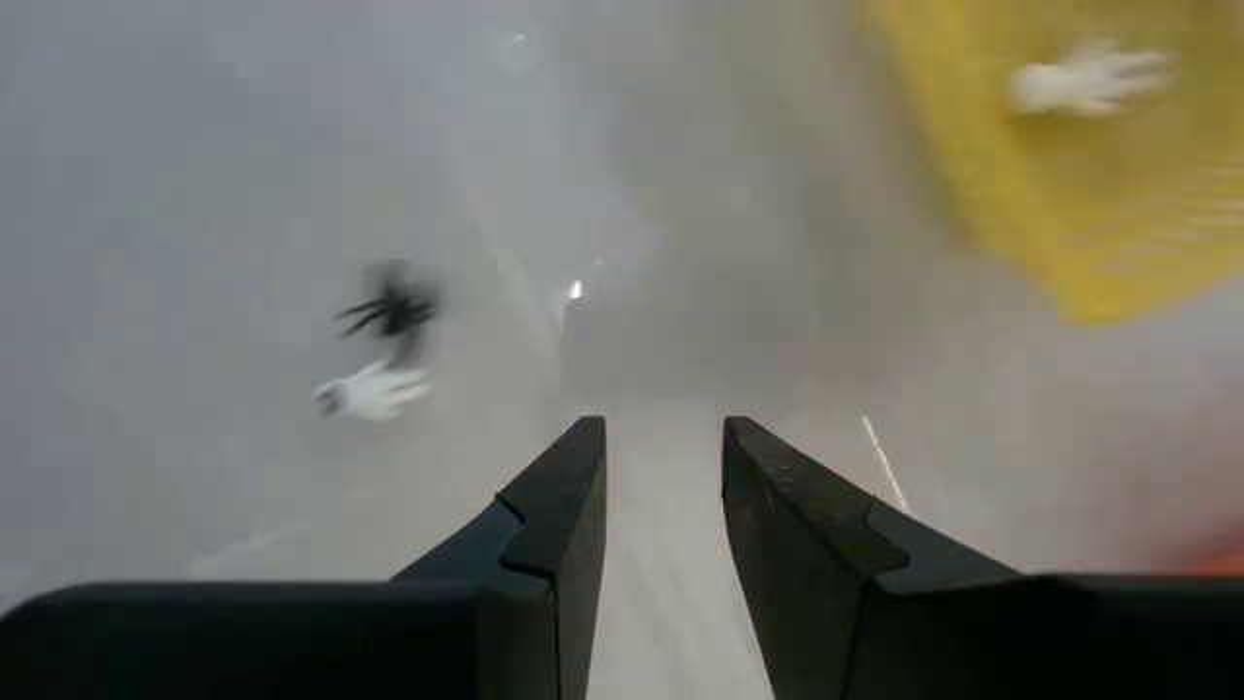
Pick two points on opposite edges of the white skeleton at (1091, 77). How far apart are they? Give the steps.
True size: about 3.9 cm
Edges: (1011, 77), (1169, 77)
Size in pixels = 1169 - 1011 = 158 px
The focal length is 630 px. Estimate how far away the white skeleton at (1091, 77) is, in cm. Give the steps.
Distance = focal length * true size / size in pixels = 630 * 3.9 / 158 = 15.6 cm
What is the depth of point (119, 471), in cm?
23.0
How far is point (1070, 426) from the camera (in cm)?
18.2
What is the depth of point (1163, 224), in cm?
16.5
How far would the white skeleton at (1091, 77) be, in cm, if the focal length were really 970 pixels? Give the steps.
Distance = focal length * true size / size in pixels = 970 * 3.9 / 158 = 23.9 cm
